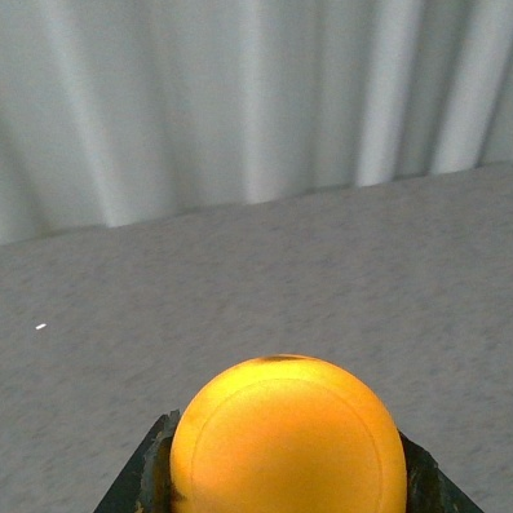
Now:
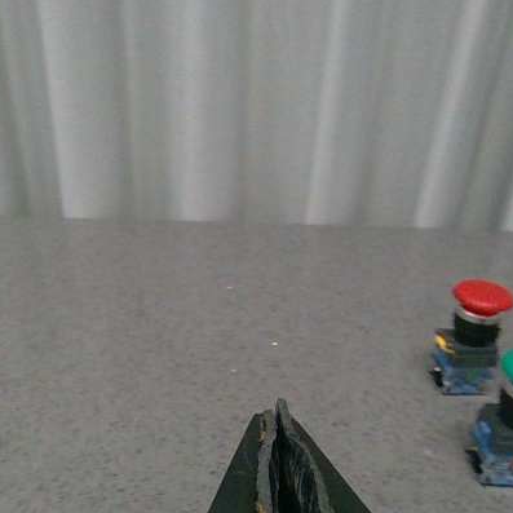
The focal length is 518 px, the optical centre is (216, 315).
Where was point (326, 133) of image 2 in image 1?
[97, 104]
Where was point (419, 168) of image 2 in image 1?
[239, 123]
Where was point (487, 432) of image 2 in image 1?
out of view
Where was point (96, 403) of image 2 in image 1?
out of view
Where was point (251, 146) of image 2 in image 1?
[4, 135]
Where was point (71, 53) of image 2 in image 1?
out of view
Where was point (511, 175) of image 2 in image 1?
[360, 110]
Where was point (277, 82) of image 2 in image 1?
[3, 41]
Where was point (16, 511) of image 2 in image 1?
out of view
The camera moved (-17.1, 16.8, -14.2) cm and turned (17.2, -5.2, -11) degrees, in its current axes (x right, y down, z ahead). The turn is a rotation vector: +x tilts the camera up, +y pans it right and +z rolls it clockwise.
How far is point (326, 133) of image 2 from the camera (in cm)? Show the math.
In image 1: (97, 104)
Lens distortion: small
Without the rotation = (97, 104) rotated by (-17.2, 5.2, 11) degrees = (177, 258)
Shift in x = 177 - 326 = -149 px
Pixels from centre = 177 - 216 = -39 px
Depth = (focal length * move right - pixels from centre * move ahead) / shift = (518 * (-17.1) - (-39) * (-14.2)) / (-149) = (-8857.8 - 553.8) / (-149) = -9411.6 / (-149) = 63.2 cm
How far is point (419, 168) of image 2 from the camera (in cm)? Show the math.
In image 1: (239, 123)
Lens distortion: small
Without the rotation = (239, 123) rotated by (-17.2, 5.2, 11) degrees = (304, 297)
Shift in y = 297 - 168 = 129 px
Pixels from centre = 297 - 315 = -18 px
Depth = (focal length * move down - pixels from centre * move ahead) / shift = (518 * 16.8 - (-18) * (-14.2)) / 129 = (8702.4 - 255.6) / 129 = 8446.8 / 129 = 65.5 cm
